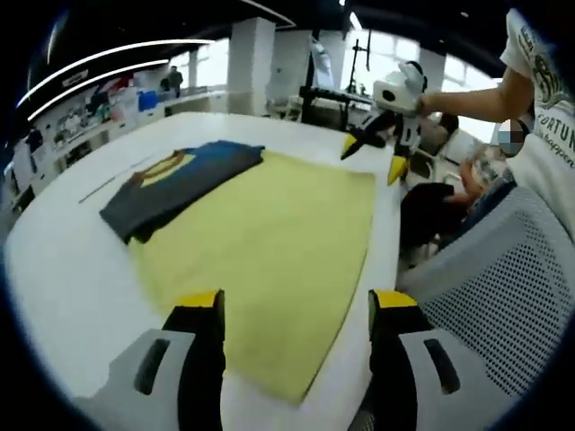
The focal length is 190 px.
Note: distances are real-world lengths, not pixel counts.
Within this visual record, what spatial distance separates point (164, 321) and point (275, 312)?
0.328ft

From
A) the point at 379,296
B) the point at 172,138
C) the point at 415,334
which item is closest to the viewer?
the point at 415,334

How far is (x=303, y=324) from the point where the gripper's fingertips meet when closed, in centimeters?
4.4

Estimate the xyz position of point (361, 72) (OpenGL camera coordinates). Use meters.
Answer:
(1.416, 2.980, -3.135)

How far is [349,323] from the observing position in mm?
138

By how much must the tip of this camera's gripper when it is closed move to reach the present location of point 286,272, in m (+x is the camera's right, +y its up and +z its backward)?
(-0.007, -0.008, -0.051)

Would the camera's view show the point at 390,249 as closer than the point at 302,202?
Yes

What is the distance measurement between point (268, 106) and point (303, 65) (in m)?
1.803

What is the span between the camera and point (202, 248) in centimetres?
18.3

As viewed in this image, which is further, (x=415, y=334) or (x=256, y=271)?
(x=256, y=271)

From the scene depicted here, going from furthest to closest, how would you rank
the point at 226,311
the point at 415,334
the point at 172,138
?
1. the point at 172,138
2. the point at 226,311
3. the point at 415,334

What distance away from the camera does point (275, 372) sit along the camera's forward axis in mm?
101

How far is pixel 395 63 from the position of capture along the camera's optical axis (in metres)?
2.800

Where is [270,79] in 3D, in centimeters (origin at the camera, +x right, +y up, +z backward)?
(-63.4, 333.6, -399.7)

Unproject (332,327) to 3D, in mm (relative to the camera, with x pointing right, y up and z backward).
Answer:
(30, -96, -134)

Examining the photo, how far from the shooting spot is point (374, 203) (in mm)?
284

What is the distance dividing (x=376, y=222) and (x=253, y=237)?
165mm

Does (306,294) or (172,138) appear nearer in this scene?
(306,294)

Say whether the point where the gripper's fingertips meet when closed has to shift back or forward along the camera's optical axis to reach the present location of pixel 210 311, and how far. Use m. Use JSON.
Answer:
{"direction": "back", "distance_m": 0.044}

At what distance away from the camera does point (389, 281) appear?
174mm

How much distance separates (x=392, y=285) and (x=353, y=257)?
5.4cm

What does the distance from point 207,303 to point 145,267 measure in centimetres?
12.6

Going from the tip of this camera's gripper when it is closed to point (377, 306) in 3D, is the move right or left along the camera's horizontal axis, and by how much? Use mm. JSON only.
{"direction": "right", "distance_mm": 46}

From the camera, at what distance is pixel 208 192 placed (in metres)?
0.267

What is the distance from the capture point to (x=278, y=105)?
306.6cm

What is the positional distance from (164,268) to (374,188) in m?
0.335

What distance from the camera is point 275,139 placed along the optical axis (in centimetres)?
48.8
